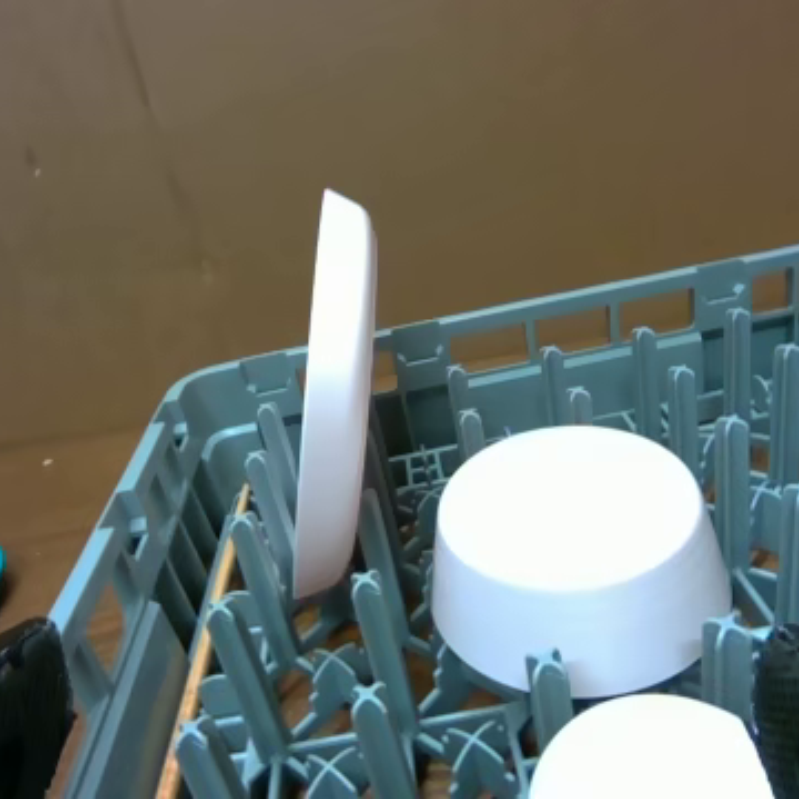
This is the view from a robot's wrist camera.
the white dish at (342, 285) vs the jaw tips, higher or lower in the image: higher
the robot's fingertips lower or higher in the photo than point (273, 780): higher
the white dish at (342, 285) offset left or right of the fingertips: 2.5 centimeters to the left
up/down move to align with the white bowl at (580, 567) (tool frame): 8.1 centimeters down
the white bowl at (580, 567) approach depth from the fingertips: 12.4 centimeters
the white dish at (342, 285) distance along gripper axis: 18.0 centimeters
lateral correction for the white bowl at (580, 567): right
